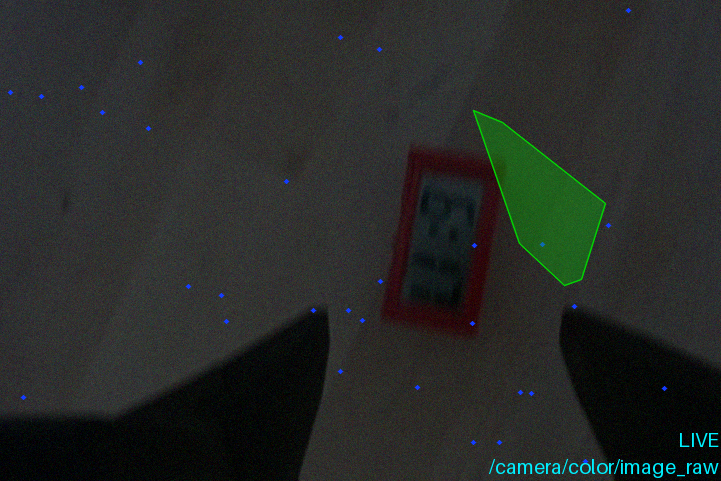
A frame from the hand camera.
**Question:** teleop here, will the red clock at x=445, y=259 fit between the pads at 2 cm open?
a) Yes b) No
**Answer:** b

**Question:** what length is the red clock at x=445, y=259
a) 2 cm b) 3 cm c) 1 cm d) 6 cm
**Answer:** d

